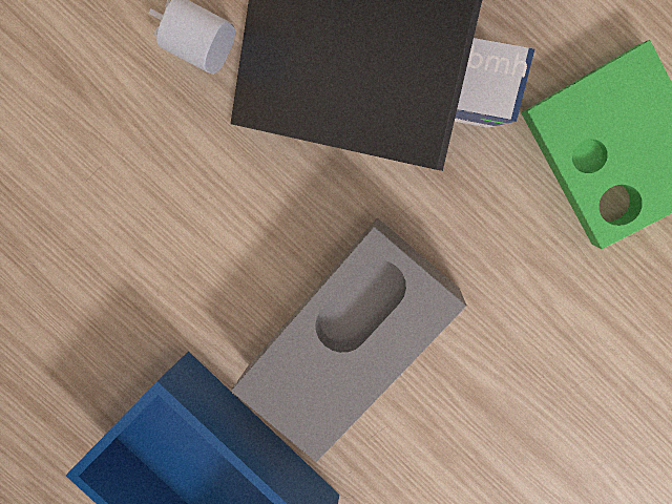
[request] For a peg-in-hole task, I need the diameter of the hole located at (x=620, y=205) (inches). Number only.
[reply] 1.2
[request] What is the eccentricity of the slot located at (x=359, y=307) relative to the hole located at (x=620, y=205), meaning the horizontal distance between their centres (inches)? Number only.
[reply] 7.9
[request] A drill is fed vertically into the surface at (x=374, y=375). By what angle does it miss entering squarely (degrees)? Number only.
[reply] 0
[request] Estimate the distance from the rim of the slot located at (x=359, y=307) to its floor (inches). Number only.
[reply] 0.8
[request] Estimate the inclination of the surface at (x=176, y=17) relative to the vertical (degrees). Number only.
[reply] 85
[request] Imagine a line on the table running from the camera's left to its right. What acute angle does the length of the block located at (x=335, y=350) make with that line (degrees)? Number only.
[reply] 50
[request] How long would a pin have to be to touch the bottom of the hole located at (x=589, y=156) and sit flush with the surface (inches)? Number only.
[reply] 0.4
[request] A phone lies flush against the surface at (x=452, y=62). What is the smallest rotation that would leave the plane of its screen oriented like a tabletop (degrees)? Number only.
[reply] 41
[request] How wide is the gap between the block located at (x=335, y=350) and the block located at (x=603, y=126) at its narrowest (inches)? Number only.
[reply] 4.1
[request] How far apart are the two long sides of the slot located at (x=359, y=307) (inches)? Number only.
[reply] 1.6
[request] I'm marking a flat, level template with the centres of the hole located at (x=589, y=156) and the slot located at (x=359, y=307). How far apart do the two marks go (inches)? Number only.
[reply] 7.7
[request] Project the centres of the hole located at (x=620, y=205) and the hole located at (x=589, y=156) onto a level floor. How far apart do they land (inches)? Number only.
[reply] 1.7
